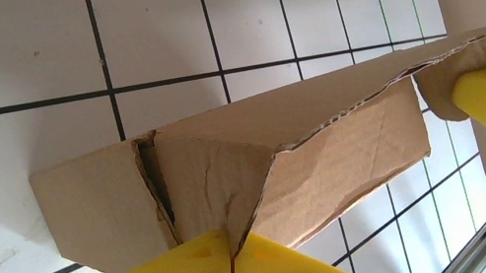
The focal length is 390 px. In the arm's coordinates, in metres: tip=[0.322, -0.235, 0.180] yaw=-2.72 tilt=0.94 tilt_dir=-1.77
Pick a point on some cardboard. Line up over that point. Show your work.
Cardboard: at (173, 172)
Going straight down, the gripper lands at: (133, 240)
Error right in the picture ≈ -0.007 m, after correcting for the viewing angle (in raw pixels, the point is right of the landing spot)
Error up in the picture ≈ 0.019 m
Picture right, in the arm's axes = (cos(yaw), sin(yaw)) = (cos(-2.72), sin(-2.72)) = (-0.912, -0.409)
Picture up, in the arm's axes = (-sin(yaw), cos(yaw)) = (0.409, -0.912)
Move = error right * picture right + error up * picture up = -0.007 * (-0.912, -0.409) + 0.019 * (0.409, -0.912) = (0.014, -0.014) m
New position = tip + move = (0.322, -0.235) + (0.014, -0.014) = (0.336, -0.249) m
Distance to move = sqrt(0.014^2 + (-0.014)^2) = 0.01980 m
Lined up before moving (within 0.02 m)? 0.01980 < 0.02, so yes
